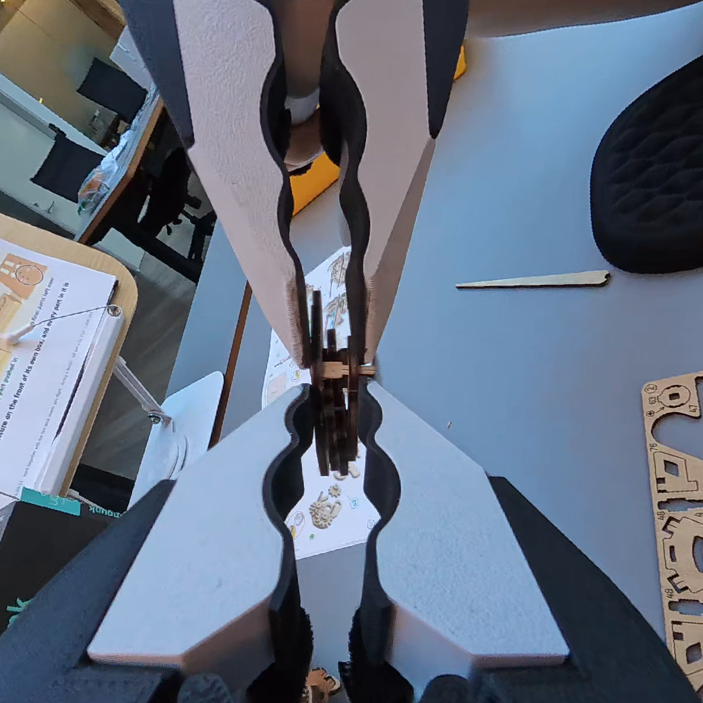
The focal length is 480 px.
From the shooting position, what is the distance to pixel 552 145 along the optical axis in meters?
0.364

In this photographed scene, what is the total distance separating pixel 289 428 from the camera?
0.361 feet

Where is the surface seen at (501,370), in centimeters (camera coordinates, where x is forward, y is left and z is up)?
(29.3, -9.2, -1.6)

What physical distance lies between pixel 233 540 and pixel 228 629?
1.7cm

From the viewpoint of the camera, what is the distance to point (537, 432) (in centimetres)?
25.5

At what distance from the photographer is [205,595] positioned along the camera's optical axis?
6.6 centimetres

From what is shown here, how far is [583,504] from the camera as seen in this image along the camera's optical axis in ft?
0.720

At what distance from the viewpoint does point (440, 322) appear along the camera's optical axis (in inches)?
13.85

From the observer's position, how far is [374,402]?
0.119 m

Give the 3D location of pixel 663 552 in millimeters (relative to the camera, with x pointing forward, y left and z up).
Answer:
(187, -128, -85)

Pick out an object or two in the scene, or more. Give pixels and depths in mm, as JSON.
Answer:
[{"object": "table", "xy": [539, 414], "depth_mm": 260}]

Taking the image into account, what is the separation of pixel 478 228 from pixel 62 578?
356mm

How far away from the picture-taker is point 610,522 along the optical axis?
208 millimetres
